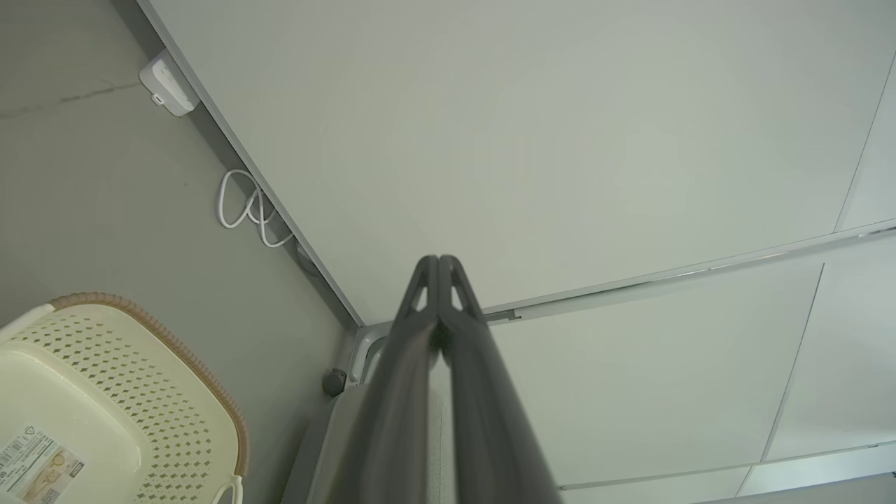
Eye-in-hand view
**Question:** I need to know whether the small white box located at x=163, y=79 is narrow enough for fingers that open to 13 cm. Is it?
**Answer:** Yes.

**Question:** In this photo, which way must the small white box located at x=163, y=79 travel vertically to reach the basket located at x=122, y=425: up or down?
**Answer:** Down.

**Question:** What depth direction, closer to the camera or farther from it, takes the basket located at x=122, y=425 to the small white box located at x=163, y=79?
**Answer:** Farther.

